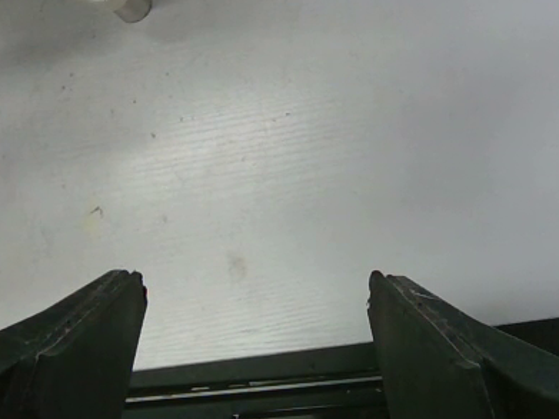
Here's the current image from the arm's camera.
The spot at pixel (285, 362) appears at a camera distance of 34.9 cm.
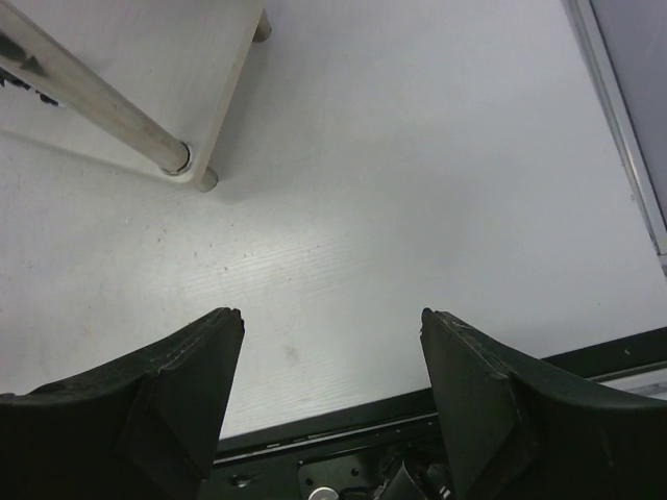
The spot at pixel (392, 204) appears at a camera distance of 37.2 cm.
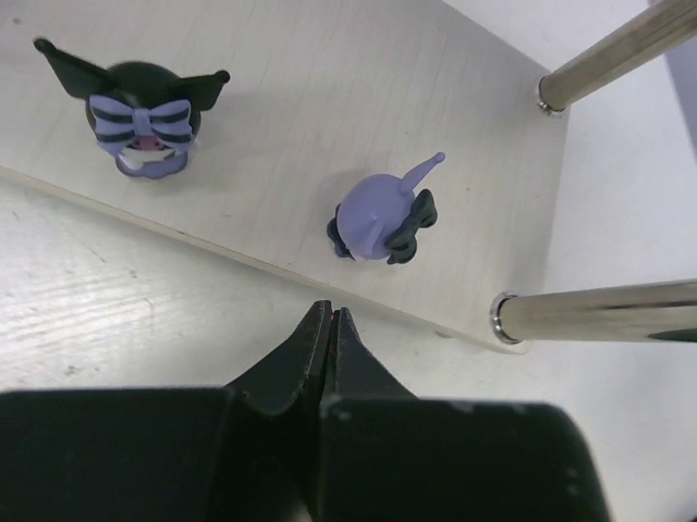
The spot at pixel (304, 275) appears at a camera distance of 20.8 cm.
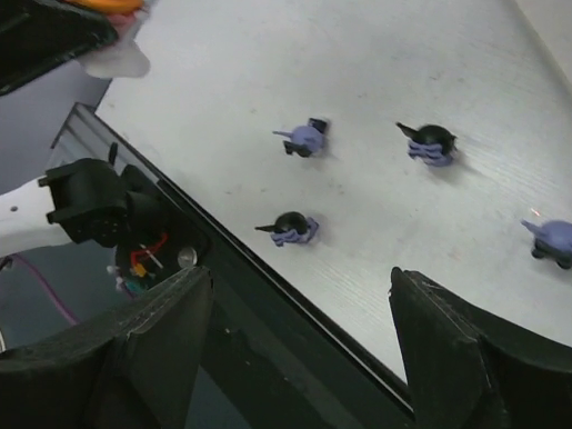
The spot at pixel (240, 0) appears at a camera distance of 58.8 cm.
